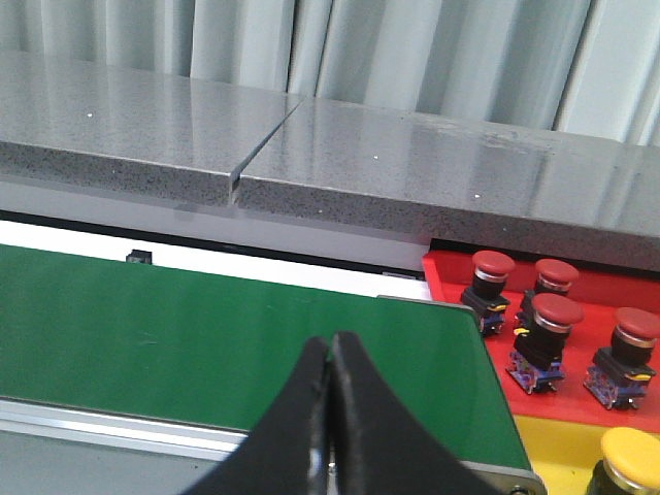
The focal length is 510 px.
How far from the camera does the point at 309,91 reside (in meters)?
1.120

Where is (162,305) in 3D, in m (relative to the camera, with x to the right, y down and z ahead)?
(-0.110, 0.047, 0.342)

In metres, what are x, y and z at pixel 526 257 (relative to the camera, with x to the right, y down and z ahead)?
(0.215, 0.023, 0.550)

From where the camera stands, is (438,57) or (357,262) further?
(438,57)

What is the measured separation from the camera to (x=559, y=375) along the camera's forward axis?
40.8 cm

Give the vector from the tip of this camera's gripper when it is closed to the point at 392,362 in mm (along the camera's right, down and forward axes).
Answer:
(38, 48, 203)

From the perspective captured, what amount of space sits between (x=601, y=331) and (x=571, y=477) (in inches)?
8.66

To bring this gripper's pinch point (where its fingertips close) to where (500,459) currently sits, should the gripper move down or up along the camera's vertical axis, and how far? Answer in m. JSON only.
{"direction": "down", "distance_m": 0.081}

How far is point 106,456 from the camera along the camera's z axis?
10.27 inches

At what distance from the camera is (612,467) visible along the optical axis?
26.0 cm

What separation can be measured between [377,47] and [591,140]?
483 mm

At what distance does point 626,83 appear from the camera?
1.057 metres

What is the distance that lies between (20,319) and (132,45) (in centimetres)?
98.3

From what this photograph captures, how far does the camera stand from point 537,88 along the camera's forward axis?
1.121 m

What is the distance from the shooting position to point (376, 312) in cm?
36.9

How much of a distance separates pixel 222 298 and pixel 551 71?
100.2 cm

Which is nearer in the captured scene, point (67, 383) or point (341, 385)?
point (341, 385)

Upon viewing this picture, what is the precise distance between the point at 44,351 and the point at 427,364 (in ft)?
0.741

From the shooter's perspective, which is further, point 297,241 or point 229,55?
point 229,55

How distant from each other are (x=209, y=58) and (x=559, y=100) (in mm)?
772

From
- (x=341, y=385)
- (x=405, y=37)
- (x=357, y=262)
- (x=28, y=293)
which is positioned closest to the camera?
(x=341, y=385)

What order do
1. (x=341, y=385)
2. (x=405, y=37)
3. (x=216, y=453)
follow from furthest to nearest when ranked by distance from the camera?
(x=405, y=37) → (x=216, y=453) → (x=341, y=385)

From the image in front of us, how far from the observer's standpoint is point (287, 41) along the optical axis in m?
1.093

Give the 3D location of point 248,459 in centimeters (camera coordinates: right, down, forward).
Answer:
(-1.1, 3.0, 6.8)

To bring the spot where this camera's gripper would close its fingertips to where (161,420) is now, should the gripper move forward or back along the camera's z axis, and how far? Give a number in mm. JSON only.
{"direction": "forward", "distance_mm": 138}

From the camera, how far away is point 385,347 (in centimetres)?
33.3

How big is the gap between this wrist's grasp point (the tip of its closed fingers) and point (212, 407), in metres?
0.171
